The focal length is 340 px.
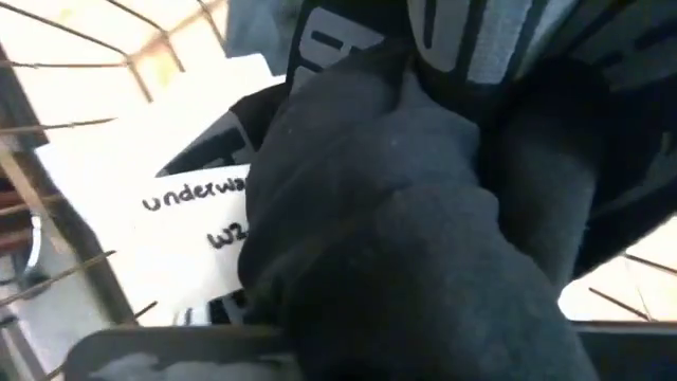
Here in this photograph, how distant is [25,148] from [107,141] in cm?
5.8

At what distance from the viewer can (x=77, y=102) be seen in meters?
0.197

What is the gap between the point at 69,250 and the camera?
21.8cm

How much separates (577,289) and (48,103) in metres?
0.311

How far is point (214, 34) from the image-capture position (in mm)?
175

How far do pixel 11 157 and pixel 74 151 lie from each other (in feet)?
0.148

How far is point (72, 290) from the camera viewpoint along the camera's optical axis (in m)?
0.224

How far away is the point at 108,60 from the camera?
0.188 m

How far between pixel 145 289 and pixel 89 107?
0.114 metres

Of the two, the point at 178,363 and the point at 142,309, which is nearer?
the point at 178,363

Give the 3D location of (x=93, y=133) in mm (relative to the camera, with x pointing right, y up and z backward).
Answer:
(-147, 34, -199)

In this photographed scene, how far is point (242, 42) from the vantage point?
0.566 ft

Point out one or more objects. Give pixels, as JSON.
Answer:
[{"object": "dark cloth", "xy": [391, 212]}, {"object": "white printed label", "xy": [190, 201]}]

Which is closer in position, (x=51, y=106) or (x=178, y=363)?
(x=178, y=363)

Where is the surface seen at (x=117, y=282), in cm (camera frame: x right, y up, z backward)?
(-14.5, -5.8, -21.7)

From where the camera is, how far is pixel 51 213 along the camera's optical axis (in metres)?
0.214

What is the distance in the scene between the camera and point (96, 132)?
198 mm

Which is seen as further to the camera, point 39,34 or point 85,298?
point 85,298
